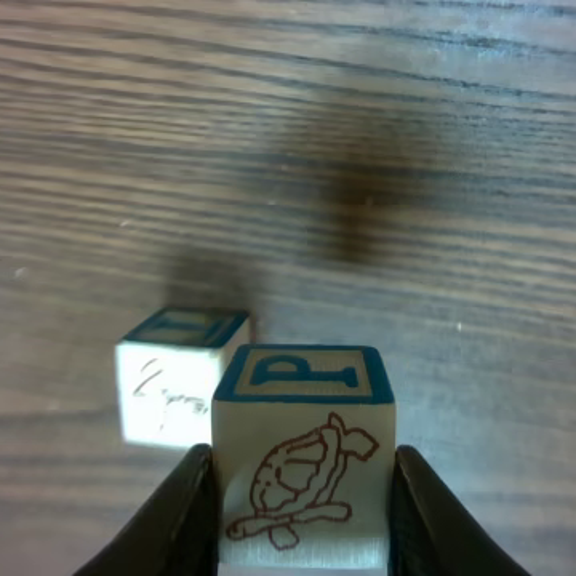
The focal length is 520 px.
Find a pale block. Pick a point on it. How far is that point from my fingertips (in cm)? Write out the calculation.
Where the fingertips would meet: pixel (301, 476), depth ~ 9.5 cm
Pale block: pixel (304, 408), depth ~ 8.6 cm
Ahead = object depth - fingertip depth = 8.6 - 9.5 = -0.9 cm
Right of the fingertips ~ 0.1 cm
Down from the fingertips ~ -1.5 cm
Straight-line distance = sqrt(ahead**2 + right**2 + down**2) = sqrt((-0.9)**2 + 0.1**2 + (-1.5)**2) = 1.8 cm
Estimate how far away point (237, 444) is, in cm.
8.6
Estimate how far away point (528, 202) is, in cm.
14.0
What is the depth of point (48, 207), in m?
0.164
